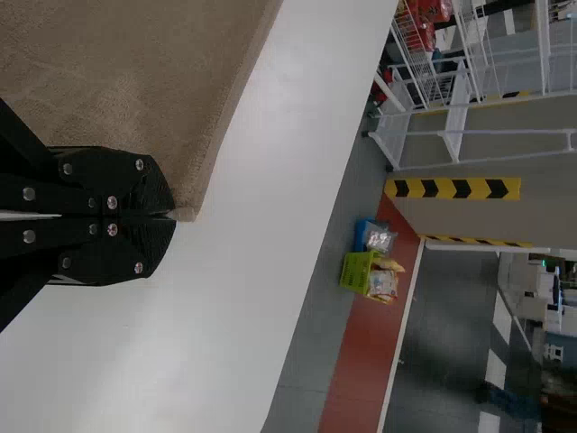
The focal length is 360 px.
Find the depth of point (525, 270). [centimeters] 608.3 cm.
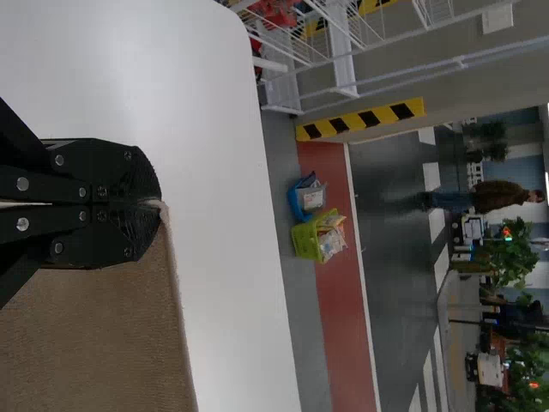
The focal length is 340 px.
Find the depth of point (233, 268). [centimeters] 43.0 cm.
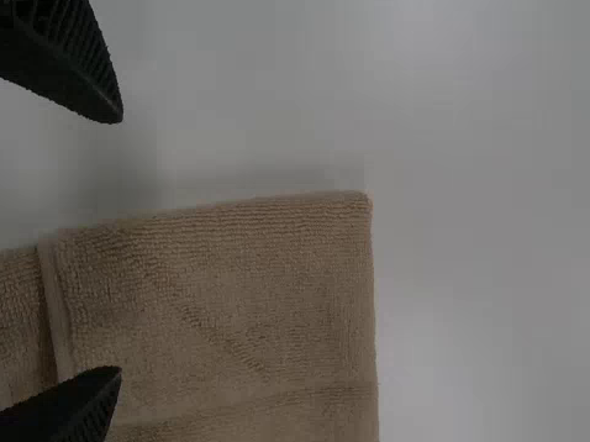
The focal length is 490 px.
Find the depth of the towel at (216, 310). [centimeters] 26.2 cm.
